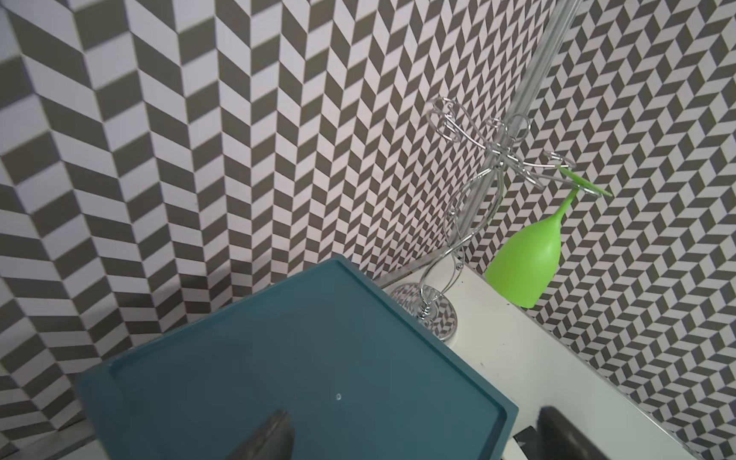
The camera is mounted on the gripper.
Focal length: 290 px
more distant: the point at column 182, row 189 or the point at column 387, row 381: The point at column 182, row 189
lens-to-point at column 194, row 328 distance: 8 in
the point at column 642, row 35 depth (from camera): 19 in
